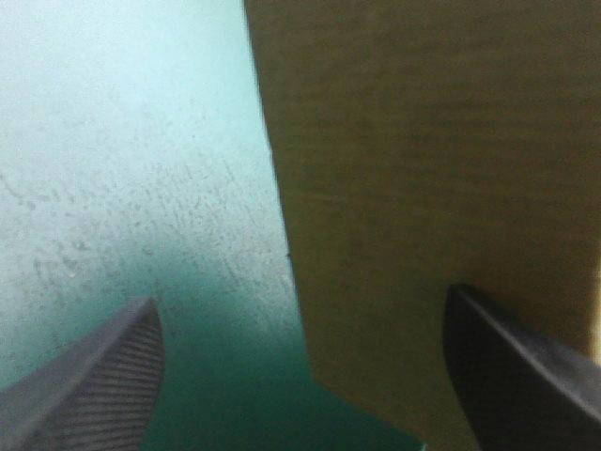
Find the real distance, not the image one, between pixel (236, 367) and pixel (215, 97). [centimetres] about 29.6 centimetres
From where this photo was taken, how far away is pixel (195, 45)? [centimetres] about 54.7 centimetres
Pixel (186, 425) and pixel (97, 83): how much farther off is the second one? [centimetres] about 9.8 centimetres
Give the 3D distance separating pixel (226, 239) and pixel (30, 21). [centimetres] about 26.5 centimetres
